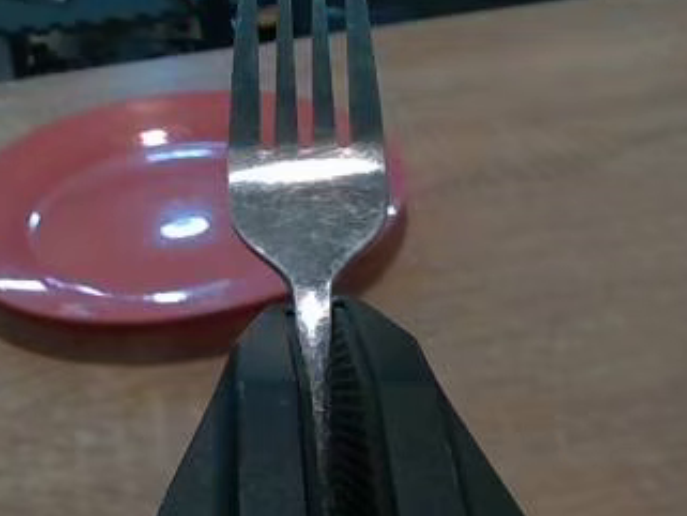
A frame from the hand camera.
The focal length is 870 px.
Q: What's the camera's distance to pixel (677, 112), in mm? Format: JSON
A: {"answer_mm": 467}
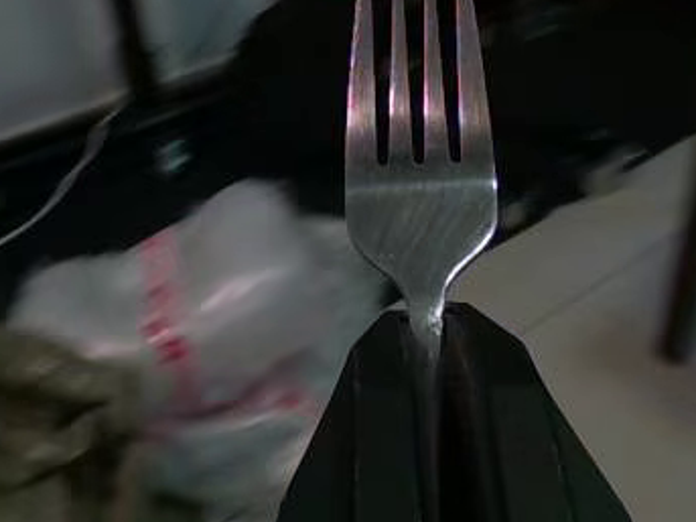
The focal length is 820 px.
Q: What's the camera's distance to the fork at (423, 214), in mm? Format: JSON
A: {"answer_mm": 119}
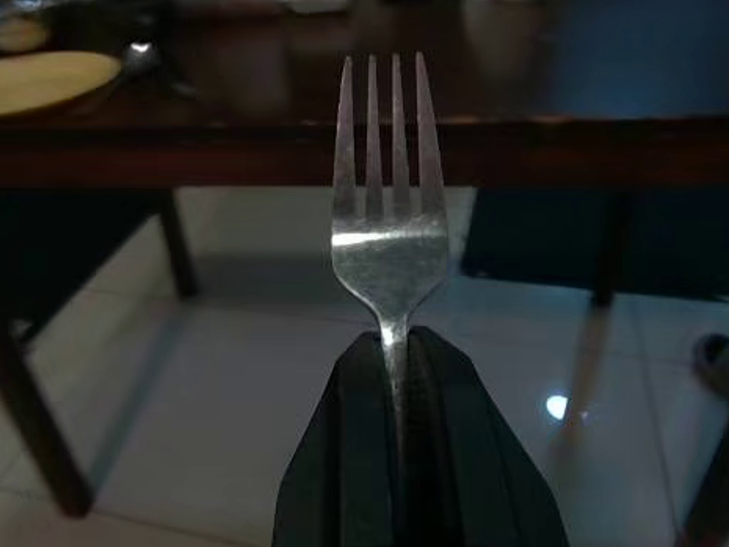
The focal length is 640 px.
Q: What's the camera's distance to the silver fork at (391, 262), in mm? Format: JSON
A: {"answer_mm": 117}
